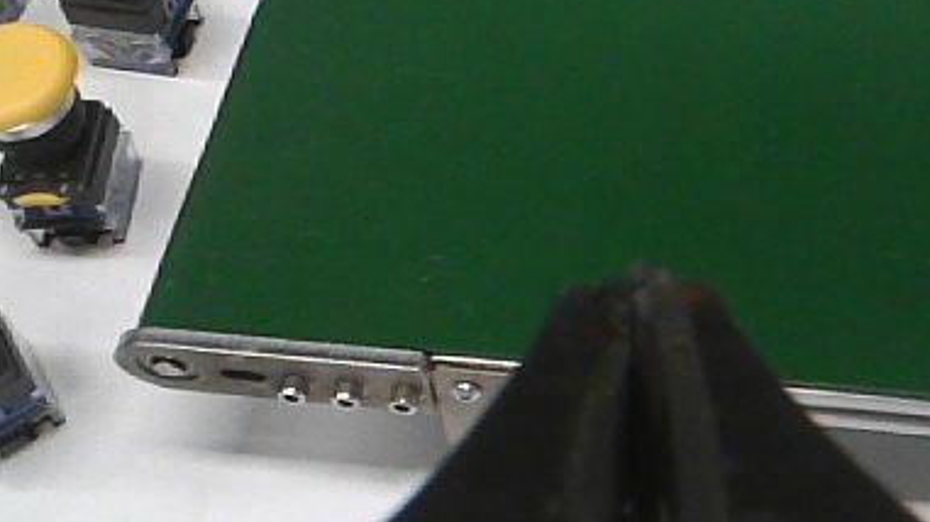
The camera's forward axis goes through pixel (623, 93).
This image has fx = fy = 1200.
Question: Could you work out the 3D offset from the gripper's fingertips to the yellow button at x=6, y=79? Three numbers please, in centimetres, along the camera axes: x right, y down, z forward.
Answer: (-17.6, -3.7, 23.0)

